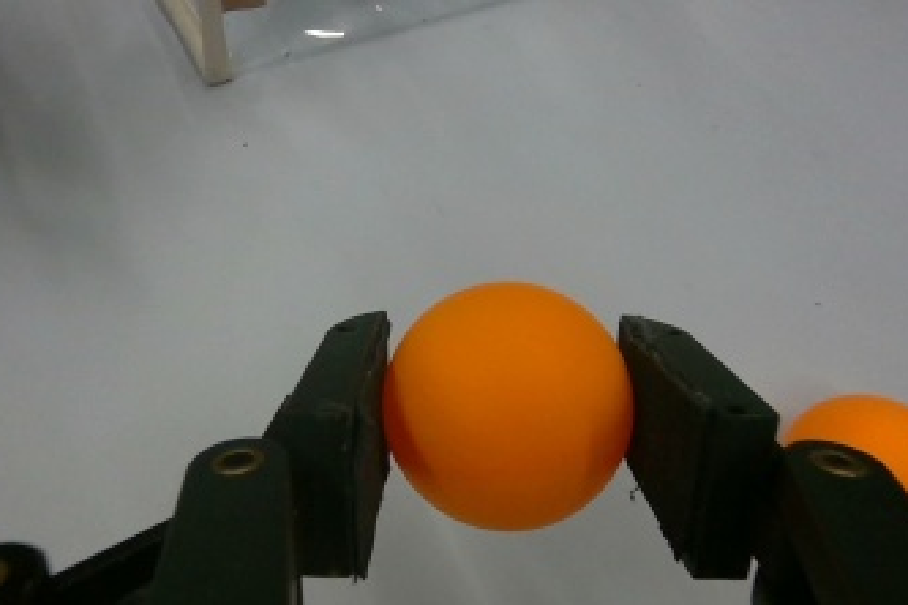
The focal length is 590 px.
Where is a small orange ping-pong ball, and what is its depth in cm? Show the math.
Position in the image: (505, 388)
Endpoints: (419, 318), (595, 494)
Apparent span = sqrt((595 - 419)^2 + (494 - 318)^2) = 249 px
Real span: about 3.5 cm
Distance from the camera = focal length * real span / apparent span = 590 * 3.5 / 249 = 8.3 cm
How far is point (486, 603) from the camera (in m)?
0.153
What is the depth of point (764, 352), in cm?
19.5
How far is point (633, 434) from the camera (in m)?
0.089
